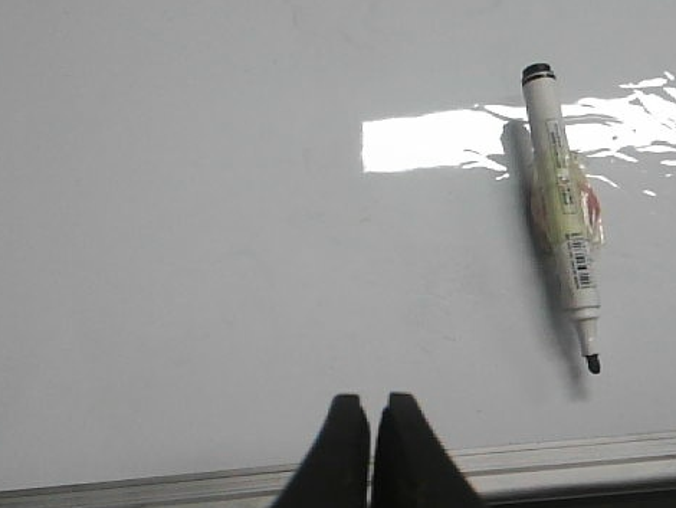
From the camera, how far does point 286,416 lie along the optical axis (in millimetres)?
292

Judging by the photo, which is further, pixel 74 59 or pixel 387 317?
pixel 74 59

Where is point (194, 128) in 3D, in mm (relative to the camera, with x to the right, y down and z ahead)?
(-67, -59, 337)

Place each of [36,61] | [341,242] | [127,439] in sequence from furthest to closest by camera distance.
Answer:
[36,61]
[341,242]
[127,439]

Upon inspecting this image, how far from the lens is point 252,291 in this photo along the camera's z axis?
1.017ft

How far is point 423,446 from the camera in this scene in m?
0.094

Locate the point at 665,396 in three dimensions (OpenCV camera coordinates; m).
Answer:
(0.137, 0.059, 0.293)

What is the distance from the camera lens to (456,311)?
30.6 centimetres

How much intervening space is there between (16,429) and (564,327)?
9.00 inches

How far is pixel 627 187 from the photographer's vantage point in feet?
1.066

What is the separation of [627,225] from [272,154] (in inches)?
6.56

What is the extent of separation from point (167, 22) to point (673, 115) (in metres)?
0.253

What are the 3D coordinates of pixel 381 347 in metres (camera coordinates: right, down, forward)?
(0.019, 0.040, 0.301)

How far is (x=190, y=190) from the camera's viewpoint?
326 millimetres

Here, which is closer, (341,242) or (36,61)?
(341,242)

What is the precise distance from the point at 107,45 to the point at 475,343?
22.7 centimetres

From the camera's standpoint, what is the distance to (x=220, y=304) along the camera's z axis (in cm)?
30.8

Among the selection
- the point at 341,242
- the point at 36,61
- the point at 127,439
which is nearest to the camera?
the point at 127,439

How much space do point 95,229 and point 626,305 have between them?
0.236 meters

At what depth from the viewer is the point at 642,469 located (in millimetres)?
281

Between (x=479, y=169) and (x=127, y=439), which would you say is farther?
(x=479, y=169)

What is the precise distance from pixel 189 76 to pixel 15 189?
0.094 m

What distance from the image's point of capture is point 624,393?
294mm
